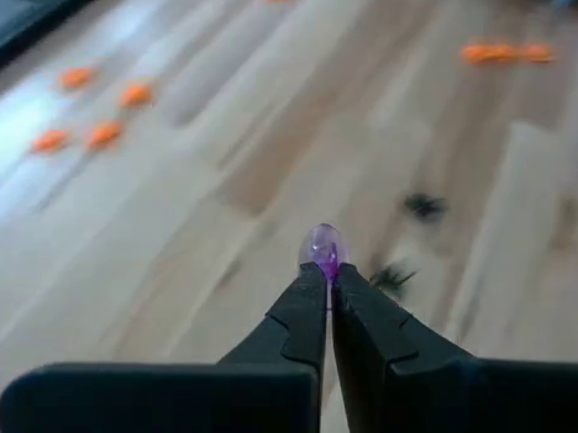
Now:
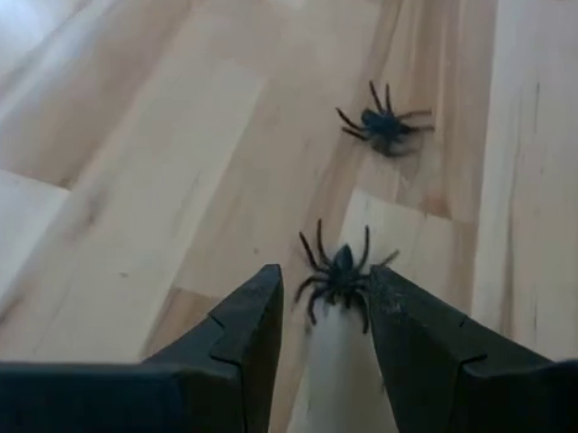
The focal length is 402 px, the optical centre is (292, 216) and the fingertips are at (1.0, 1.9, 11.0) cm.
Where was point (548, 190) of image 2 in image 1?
[512, 252]
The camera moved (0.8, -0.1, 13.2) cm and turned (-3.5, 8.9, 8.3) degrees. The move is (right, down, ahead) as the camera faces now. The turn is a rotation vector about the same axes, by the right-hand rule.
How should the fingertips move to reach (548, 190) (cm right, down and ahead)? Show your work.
Match in image 1: (512, 252)
Lens distortion: small
Corrected for the turn = (512, 252) rotated by (3.5, -8.9, -8.3) degrees = (438, 200)
Parallax in x = 438 - 548 = -110 px
Pixels from centre = 438 - 292 = 146 px
Depth = (focal length · move right - pixels from centre · move ahead) / parallax = (402 · 0.8 - 146 · 13.2) / (-110) = (321.6 - 1927.2) / (-110) = -1605.6 / (-110) = 14.6 cm
Right of the camera = (x - centre x) · depth / focal length = (548 - 292) · 14.6 / 402 = 9.3 cm
Down from the camera = (y - centre y) · depth / focal length = (190 - 216) · 14.6 / 402 = -0.9 cm
From the fingertips = (right, down, depth) - fingertips = (9.3, -0.9, 14.6) - (1.0, 1.9, 11.0) = (8.3, -2.8, 3.6) cm
Would closing now pinch that exact spot? no
